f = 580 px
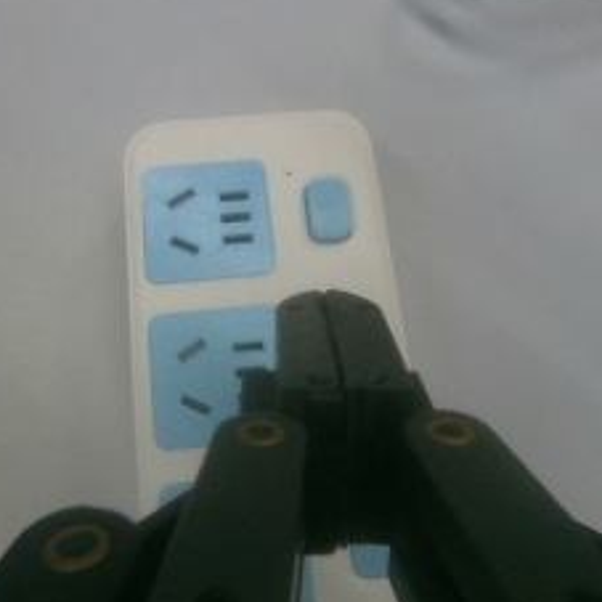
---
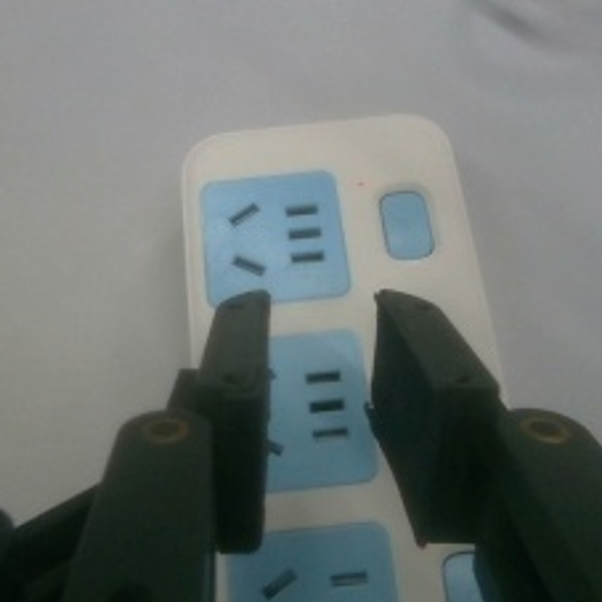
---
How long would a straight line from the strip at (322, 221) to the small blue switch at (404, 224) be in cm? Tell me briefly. That's roughly 2.0 cm.
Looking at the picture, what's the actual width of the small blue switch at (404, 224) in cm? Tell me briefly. That'd be about 1.1 cm.
